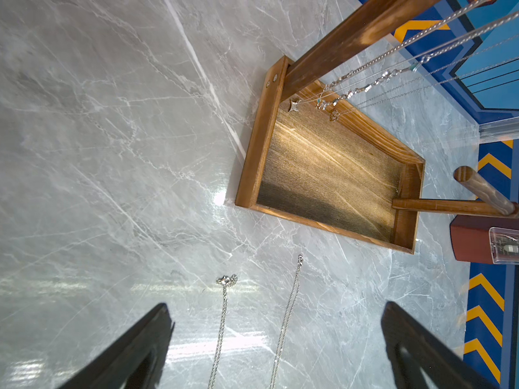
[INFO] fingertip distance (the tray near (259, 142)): 6.1 inches.
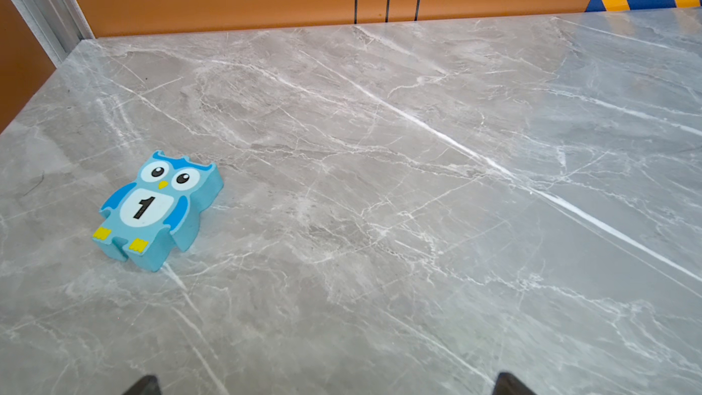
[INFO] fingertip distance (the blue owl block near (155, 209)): 5.8 inches.
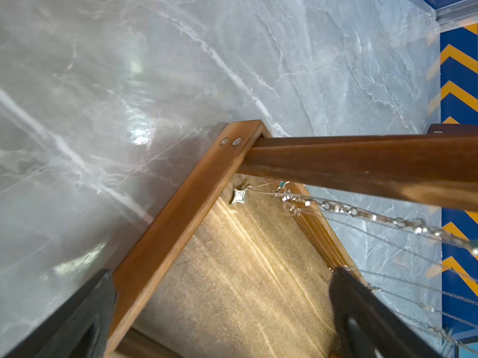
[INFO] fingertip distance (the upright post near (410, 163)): 3.1 inches.
